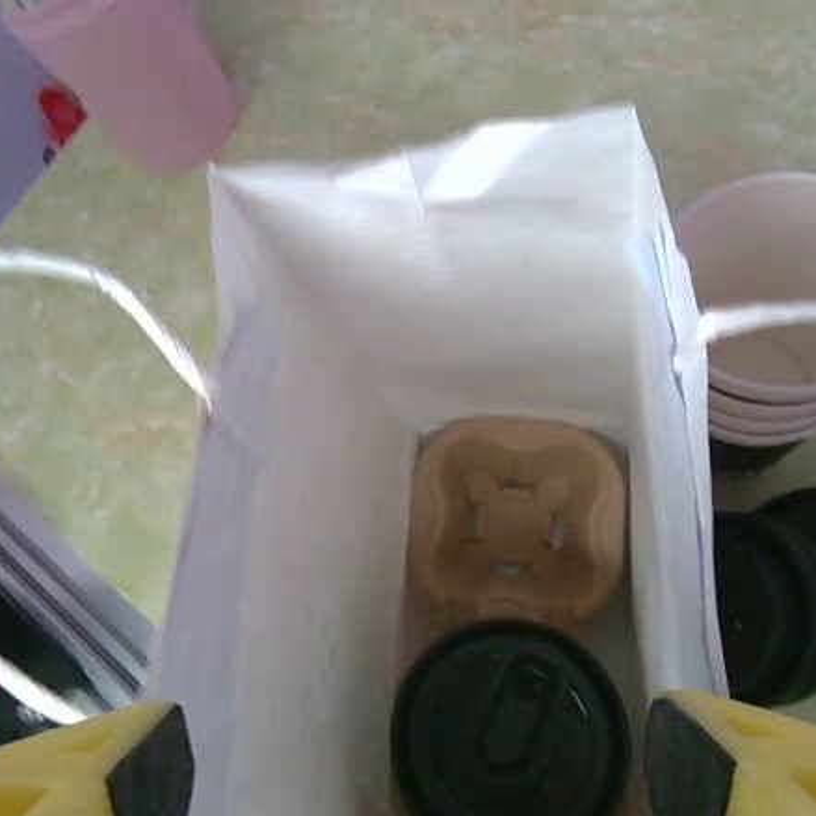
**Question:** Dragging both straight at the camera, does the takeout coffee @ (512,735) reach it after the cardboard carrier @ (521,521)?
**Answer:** no

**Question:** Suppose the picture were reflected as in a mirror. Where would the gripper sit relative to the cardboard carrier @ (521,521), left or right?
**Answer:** right

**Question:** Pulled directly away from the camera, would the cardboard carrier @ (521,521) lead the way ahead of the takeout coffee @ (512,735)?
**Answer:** yes

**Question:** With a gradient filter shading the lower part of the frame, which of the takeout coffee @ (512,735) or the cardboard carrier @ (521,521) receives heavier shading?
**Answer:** the takeout coffee

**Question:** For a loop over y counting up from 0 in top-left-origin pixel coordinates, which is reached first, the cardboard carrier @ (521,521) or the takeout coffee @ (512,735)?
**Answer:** the cardboard carrier

